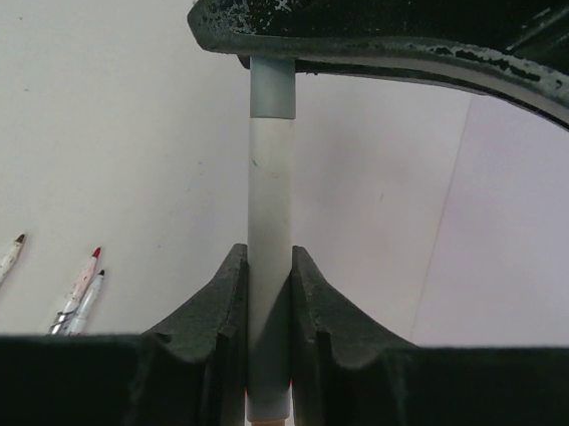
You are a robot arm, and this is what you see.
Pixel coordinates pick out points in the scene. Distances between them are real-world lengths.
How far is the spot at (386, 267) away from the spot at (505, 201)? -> 19.6 cm.
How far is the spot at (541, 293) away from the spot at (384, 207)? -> 22.7 cm.
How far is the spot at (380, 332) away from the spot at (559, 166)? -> 59.2 cm.
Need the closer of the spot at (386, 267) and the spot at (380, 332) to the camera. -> The spot at (380, 332).
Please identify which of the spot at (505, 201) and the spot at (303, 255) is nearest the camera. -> The spot at (303, 255).
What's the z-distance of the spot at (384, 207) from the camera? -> 52.6 cm.
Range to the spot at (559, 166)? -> 56.0 cm.
